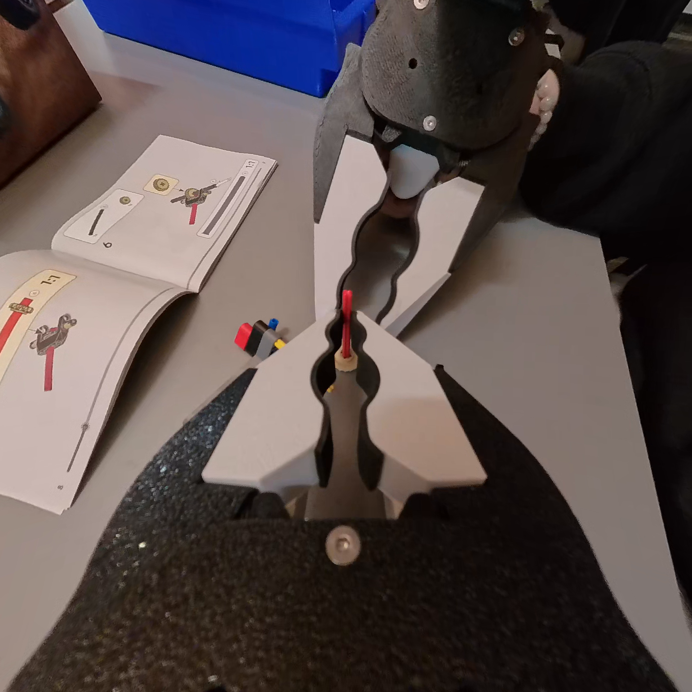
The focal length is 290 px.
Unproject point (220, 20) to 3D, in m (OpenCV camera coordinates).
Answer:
(-0.113, -0.293, 0.261)

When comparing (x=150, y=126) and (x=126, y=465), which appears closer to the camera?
(x=126, y=465)

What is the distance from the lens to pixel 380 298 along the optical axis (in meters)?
0.193

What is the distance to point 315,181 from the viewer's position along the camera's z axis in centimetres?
13.8

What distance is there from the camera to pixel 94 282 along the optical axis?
16.4 cm

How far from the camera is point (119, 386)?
144 millimetres

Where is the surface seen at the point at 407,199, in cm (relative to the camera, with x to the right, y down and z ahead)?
(3.7, -8.8, 17.4)

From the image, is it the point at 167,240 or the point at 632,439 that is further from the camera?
the point at 167,240

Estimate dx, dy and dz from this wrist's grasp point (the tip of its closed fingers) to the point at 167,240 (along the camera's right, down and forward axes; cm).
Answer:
(-12.3, -5.8, 4.6)

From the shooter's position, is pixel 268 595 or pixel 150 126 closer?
pixel 268 595

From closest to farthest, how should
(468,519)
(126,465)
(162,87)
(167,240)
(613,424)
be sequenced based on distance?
(468,519) < (126,465) < (613,424) < (167,240) < (162,87)

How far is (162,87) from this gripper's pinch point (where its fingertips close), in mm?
319

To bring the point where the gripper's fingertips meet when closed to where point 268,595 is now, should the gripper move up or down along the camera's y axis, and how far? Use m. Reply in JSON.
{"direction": "down", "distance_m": 0.052}

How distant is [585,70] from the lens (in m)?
0.178

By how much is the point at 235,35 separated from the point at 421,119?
27.1cm

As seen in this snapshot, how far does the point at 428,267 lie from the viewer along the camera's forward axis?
145 mm

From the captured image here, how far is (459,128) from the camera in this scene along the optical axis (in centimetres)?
12.5

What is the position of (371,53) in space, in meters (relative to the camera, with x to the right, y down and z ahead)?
(0.010, -0.122, 0.120)

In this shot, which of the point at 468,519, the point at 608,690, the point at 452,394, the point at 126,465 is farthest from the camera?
the point at 126,465

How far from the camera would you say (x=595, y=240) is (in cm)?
22.9

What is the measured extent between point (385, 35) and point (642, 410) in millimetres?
248

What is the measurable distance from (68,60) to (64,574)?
0.350 metres

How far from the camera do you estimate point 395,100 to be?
12.4cm

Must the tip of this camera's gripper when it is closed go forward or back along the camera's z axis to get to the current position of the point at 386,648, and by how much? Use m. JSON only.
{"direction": "back", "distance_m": 0.113}

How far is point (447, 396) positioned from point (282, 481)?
52 millimetres

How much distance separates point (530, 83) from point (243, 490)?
7.03 inches

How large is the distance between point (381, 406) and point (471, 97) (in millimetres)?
134
